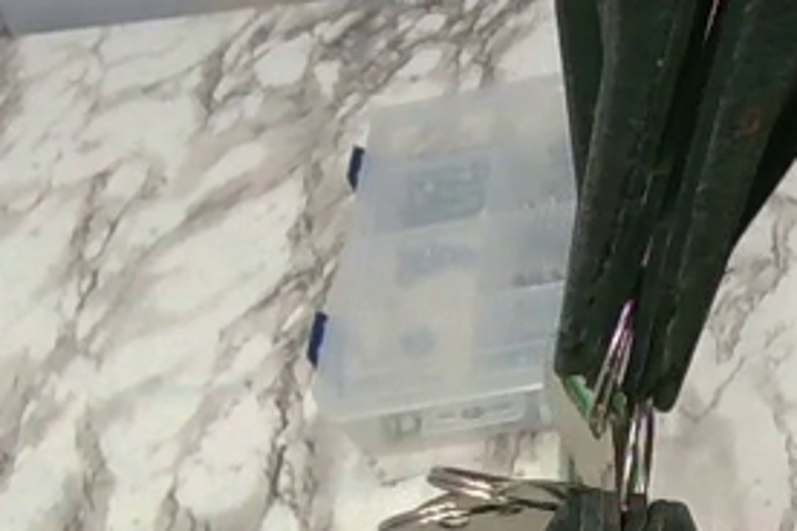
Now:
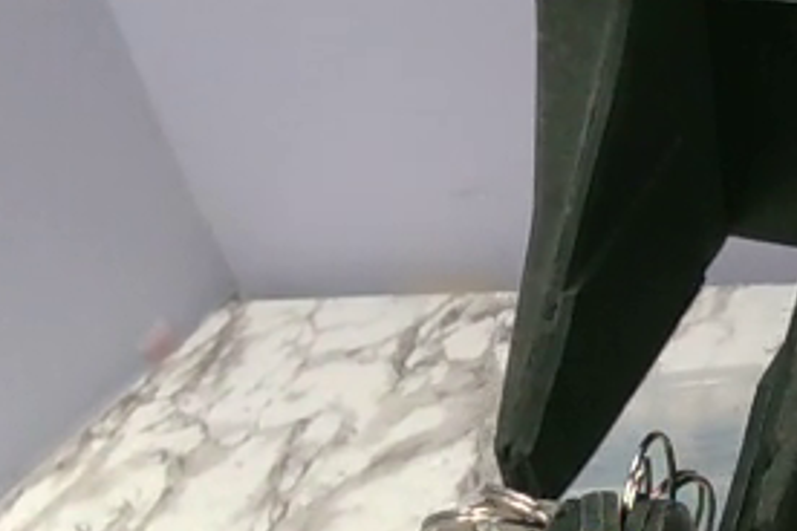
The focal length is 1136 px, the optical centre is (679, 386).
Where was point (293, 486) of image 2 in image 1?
[100, 251]
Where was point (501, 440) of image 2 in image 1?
moved
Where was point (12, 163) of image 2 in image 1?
out of view
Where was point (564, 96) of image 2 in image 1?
moved
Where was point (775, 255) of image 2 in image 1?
out of view
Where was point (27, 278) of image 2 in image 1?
out of view
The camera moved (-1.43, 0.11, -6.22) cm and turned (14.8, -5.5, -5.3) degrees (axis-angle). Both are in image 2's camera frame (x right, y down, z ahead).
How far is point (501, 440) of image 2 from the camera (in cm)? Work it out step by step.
Match in image 1: it moved, so can't triangulate
Estimated depth ≈ 16.7 cm
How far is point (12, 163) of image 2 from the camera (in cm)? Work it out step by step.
Match in image 1: out of view, so can't triangulate
Estimated depth ≈ 79.5 cm
